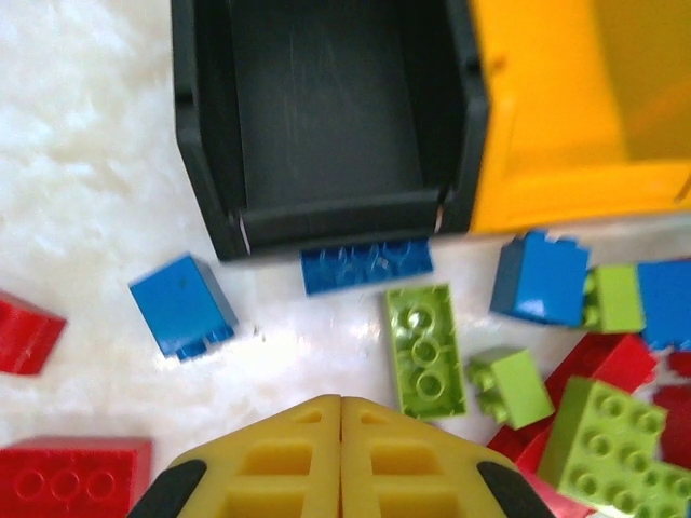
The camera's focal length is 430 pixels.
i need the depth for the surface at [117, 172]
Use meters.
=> Approx. 0.236 meters.
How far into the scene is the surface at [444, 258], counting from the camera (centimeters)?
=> Approx. 23.4 centimeters.
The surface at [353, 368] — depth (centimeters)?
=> Approx. 22.3 centimeters.
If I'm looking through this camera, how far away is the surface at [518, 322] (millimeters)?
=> Approx. 229 millimeters.
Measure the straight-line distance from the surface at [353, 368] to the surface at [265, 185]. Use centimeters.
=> Approx. 11.0 centimeters.
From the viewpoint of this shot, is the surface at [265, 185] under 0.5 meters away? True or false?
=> True.
